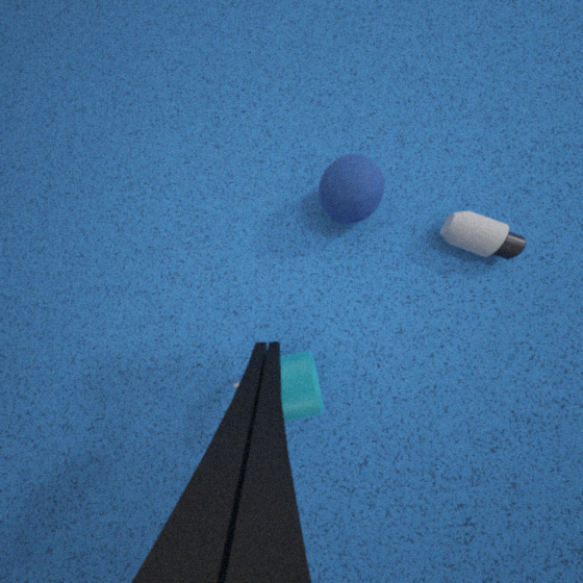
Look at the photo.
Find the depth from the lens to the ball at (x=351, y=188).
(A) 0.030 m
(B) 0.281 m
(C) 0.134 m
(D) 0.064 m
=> C
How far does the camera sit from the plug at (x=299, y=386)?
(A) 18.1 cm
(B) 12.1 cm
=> B
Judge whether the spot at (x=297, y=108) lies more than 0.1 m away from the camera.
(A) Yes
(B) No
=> A
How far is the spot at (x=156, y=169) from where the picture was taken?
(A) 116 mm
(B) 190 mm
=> B
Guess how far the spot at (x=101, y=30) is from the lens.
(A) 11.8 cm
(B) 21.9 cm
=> B
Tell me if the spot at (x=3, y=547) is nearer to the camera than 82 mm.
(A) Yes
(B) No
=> B
